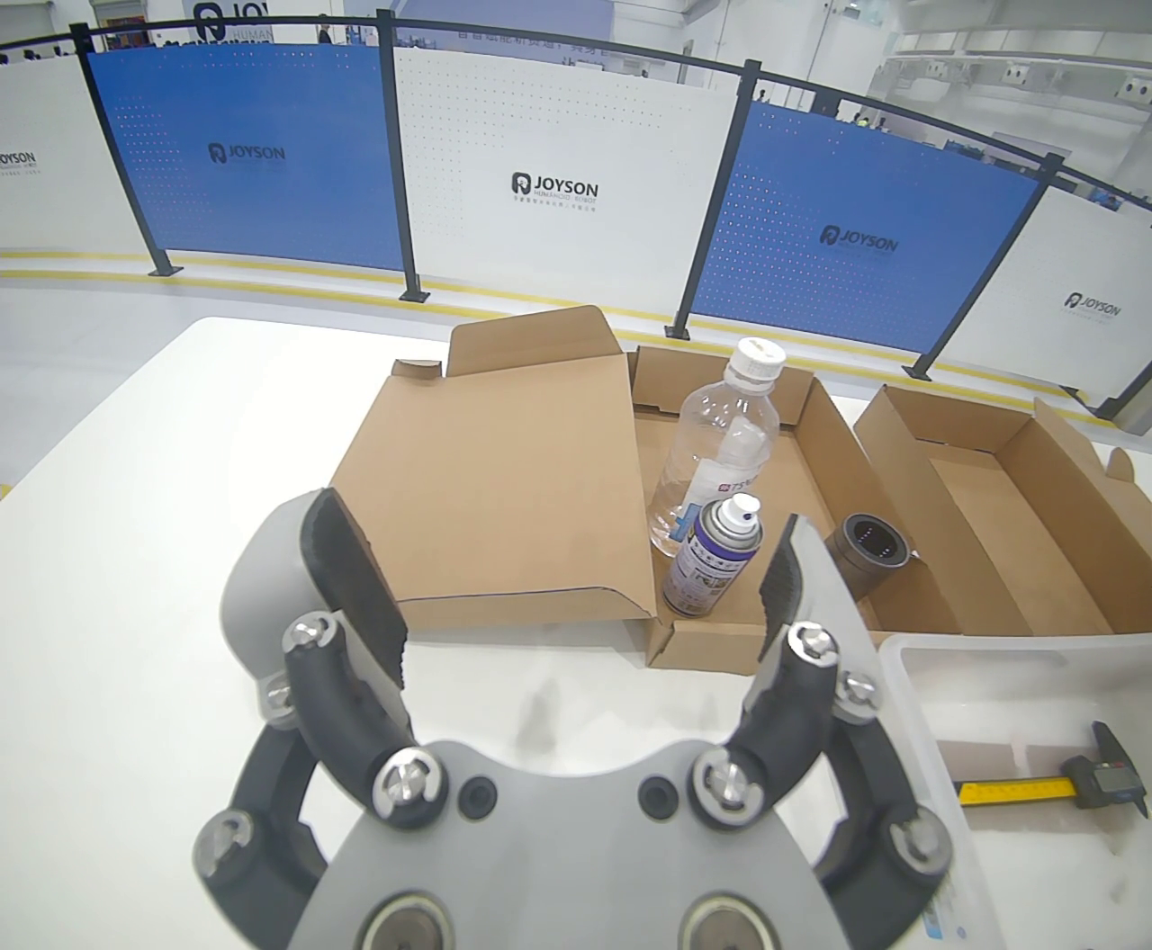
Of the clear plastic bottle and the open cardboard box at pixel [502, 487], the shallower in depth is the clear plastic bottle.
